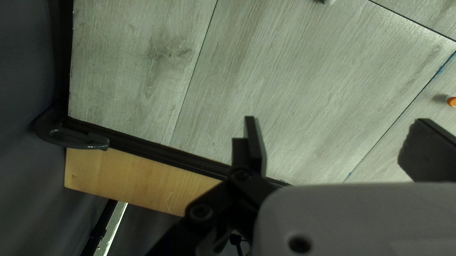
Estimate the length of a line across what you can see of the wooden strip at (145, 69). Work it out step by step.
Actual size ≈ 16.2 cm
Edge pixels: (71, 65), (192, 72)
Size in pixels = √((192 - 71)² + (72 - 65)²) = 121 px
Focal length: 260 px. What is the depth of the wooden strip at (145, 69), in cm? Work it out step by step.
Depth = focal length · actual size / size in pixels = 260 · 16.2 / 121 = 34.8 cm
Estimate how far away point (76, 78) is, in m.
0.354
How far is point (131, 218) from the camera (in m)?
0.685
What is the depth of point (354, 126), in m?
0.393
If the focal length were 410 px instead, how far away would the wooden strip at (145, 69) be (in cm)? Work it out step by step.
Depth = focal length · actual size / size in pixels = 410 · 16.2 / 121 = 54.9 cm
